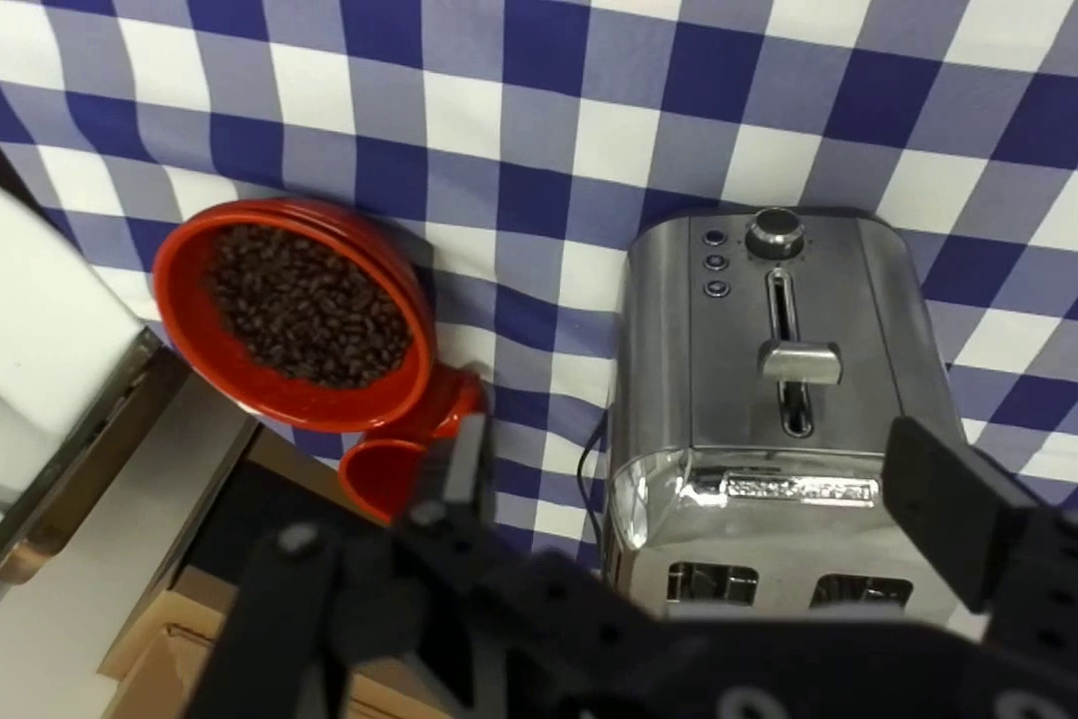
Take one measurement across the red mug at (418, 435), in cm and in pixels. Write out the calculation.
Physical span ≈ 12.2 cm
Edge pixels: (354, 503), (476, 375)
Span in the image = √((476 − 354)² + (503 − 375)²) = 177 px
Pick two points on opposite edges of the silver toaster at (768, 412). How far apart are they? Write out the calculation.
Physical span ≈ 13.7 cm
Edge pixels: (611, 407), (956, 418)
Span in the image = √((956 − 611)² + (418 − 407)²) = 345 px
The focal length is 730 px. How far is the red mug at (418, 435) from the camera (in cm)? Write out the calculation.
Distance from the camera = focal length × physical span / span in the image = 730 × 12.2 / 177 = 50.3 cm
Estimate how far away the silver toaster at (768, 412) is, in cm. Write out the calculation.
Distance from the camera = focal length × physical span / span in the image = 730 × 13.7 / 345 = 29.0 cm
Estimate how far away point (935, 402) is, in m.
0.286
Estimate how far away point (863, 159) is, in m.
0.364
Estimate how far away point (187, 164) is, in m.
0.428
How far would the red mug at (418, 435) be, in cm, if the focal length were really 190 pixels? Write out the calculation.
Distance from the camera = focal length × physical span / span in the image = 190 × 12.2 / 177 = 13.1 cm
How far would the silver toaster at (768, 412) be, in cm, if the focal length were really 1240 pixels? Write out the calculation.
Distance from the camera = focal length × physical span / span in the image = 1240 × 13.7 / 345 = 49.2 cm
